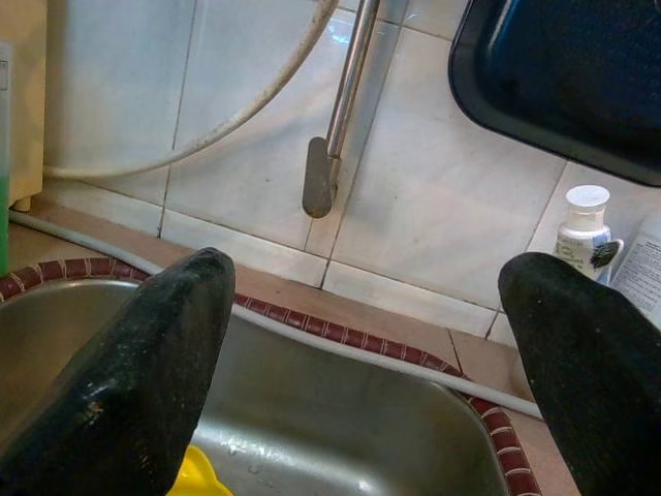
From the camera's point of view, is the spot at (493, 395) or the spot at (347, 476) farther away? The spot at (347, 476)
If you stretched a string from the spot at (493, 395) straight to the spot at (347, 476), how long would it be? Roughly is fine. 18 cm
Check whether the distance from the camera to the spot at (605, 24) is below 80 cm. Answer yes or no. Yes
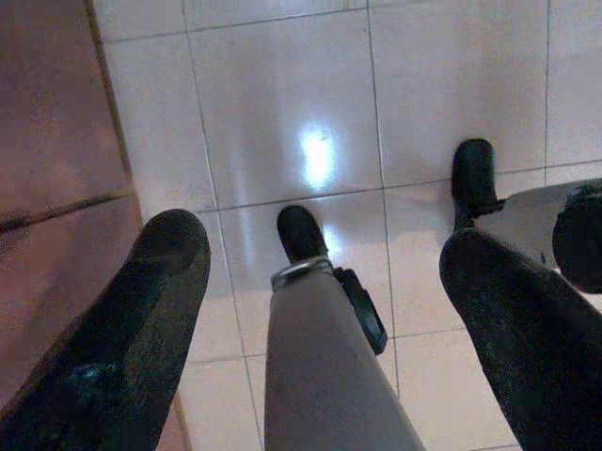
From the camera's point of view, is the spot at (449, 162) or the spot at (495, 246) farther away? The spot at (449, 162)
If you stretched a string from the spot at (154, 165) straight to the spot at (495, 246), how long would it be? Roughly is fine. 65 cm
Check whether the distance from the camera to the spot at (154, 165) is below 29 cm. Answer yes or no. No
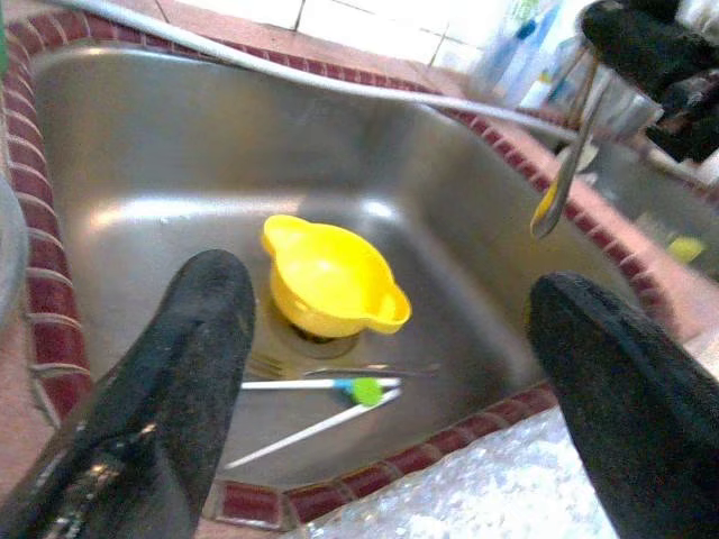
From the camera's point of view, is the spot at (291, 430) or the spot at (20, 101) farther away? The spot at (291, 430)
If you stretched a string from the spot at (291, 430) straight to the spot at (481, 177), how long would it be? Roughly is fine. 34 cm
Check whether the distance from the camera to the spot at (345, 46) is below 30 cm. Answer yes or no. No
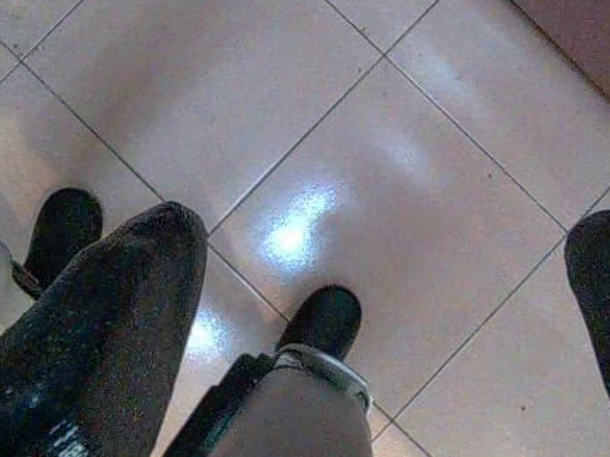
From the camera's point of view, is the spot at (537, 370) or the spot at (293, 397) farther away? The spot at (537, 370)
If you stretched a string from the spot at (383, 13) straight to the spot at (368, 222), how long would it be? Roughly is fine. 24 cm
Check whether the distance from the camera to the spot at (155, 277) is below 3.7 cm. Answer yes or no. No
